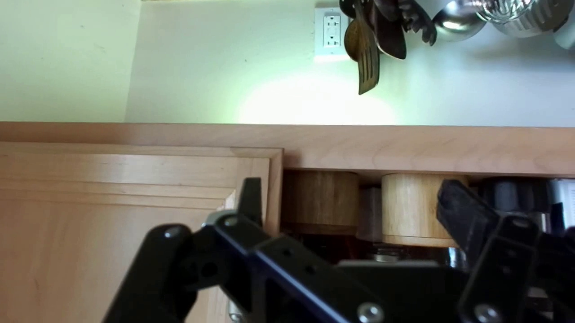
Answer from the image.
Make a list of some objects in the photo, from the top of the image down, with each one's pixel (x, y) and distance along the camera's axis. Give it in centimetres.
- metal ladle: [458, 21], 50.8 cm
- white electrical outlet: [331, 24], 66.1 cm
- wooden slotted spatula: [368, 56], 57.8 cm
- round wooden container: [329, 200], 32.1 cm
- round wooden container: [409, 201], 32.2 cm
- wooden cabinet door: [74, 218], 30.3 cm

